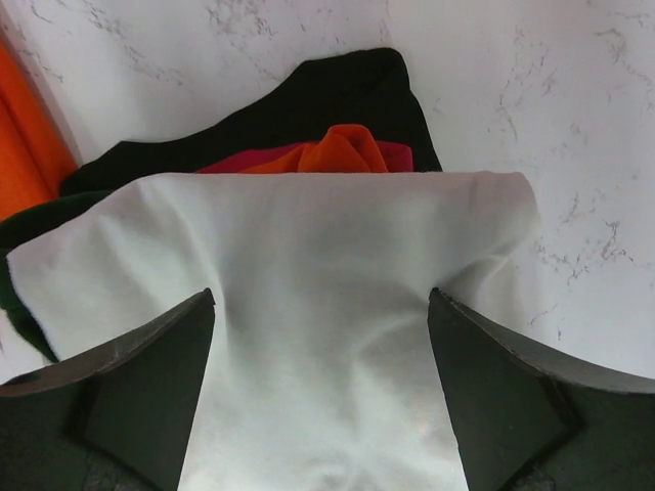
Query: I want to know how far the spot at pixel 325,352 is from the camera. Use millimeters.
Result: Estimated at 155 mm.
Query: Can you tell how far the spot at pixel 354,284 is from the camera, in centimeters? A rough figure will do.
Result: Looks like 15 cm.
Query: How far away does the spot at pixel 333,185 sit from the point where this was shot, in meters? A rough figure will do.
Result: Estimated at 0.14 m.
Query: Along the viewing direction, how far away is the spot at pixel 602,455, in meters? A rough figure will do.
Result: Depth: 0.06 m.
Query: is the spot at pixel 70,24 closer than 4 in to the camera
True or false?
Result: false
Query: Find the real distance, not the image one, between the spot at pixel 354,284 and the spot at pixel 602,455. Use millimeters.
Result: Roughly 94 mm.
